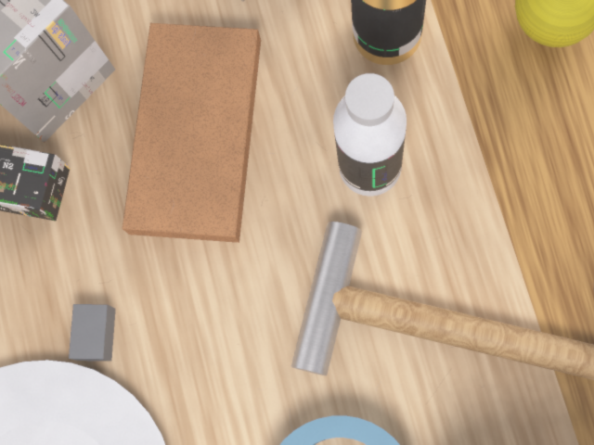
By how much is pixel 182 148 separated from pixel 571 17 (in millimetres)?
305

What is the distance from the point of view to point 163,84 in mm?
707

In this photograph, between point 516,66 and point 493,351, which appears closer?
point 493,351

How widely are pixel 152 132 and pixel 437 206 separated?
0.738 ft

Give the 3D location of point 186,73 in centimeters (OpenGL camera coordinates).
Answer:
(-8.6, 11.5, -70.7)

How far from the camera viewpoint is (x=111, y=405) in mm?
664

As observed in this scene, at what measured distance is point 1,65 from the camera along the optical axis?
0.620 metres

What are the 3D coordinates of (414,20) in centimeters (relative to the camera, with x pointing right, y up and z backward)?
(8.5, 14.7, -65.6)

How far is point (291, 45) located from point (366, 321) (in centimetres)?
23.2

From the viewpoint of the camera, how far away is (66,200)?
71.6cm

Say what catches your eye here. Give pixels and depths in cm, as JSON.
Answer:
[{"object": "box", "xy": [193, 133], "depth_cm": 69.6}, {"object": "bottle", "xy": [369, 135], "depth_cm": 57.7}, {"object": "block", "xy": [92, 332], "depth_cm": 66.7}]

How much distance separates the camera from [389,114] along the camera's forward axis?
561 millimetres

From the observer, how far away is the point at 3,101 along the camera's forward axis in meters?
0.643

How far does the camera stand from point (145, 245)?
0.703 metres

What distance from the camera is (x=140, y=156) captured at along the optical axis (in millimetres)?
695

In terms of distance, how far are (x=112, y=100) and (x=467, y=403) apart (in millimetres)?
363
